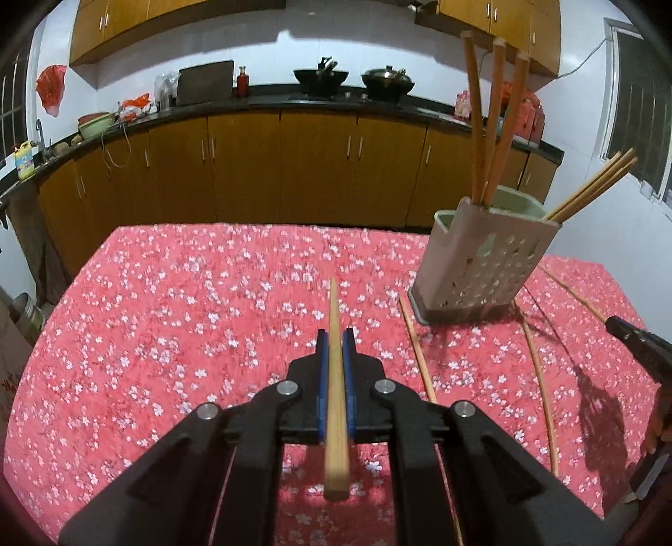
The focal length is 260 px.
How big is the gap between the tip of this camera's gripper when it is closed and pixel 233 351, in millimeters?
135

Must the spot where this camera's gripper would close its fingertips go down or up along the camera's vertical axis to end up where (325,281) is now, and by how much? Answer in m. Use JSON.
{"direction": "up", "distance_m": 0.026}

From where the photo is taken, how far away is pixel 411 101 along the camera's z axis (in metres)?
1.501

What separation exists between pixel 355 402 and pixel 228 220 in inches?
60.77

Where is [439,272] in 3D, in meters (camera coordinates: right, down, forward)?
(0.098, -0.002, 0.228)

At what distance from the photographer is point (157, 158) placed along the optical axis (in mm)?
1089

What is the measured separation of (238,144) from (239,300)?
118.1cm

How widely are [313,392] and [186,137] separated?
1461 millimetres

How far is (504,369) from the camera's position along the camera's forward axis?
22.1cm

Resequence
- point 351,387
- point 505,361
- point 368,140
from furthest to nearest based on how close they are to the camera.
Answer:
point 368,140 > point 505,361 > point 351,387

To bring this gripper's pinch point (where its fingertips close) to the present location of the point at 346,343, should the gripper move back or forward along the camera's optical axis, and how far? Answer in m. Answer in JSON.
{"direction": "back", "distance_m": 0.022}

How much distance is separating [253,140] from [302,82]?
18.84 inches

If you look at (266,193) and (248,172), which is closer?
(248,172)

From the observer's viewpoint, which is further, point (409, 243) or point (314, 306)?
point (409, 243)

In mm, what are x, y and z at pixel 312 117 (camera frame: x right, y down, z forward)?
(-111, -769, 1103)

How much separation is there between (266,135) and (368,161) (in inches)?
21.54

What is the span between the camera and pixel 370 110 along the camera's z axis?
1.095m

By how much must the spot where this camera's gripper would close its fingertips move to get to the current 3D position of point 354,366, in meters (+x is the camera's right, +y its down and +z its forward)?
(0.008, 0.000, -0.038)

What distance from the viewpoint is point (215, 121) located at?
1.035m

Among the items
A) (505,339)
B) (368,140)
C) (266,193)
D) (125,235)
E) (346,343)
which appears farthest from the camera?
(266,193)

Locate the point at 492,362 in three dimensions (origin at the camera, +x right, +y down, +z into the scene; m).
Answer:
(0.169, 0.095, 0.229)

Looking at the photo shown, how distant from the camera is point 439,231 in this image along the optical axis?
0.734 feet

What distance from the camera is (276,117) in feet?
3.540

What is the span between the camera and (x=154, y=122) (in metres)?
0.951

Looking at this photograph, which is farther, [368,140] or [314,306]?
[368,140]

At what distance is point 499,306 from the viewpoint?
26.8 centimetres

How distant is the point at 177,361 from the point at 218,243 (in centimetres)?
18.8
